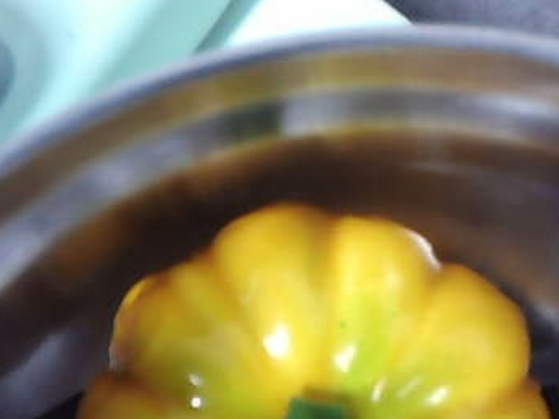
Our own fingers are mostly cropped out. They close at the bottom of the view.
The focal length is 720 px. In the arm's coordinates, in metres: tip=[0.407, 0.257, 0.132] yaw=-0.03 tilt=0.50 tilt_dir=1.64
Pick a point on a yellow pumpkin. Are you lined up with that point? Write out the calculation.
Yellow pumpkin: pixel (318, 342)
Where the gripper would land: (319, 415)
Offset right in the picture ~ 0.001 m
Offset up in the picture ~ 0.012 m
Picture right, in the arm's axes = (cos(yaw), sin(yaw)) = (cos(-0.03), sin(-0.03)) = (1.000, -0.030)
Picture up, in the arm's axes = (-sin(yaw), cos(yaw)) = (0.030, 1.000)
Move = offset right * picture right + offset up * picture up = 0.001 * (1.000, -0.030) + 0.012 * (0.030, 1.000) = (0.001, 0.012) m
Target = tip + move = (0.407, 0.257) + (0.001, 0.012) = (0.408, 0.269) m
Length of the move = sqrt(0.001**2 + 0.012**2) = 0.012 m
Lined up (within 0.02 m)? 0.012 < 0.02, so yes
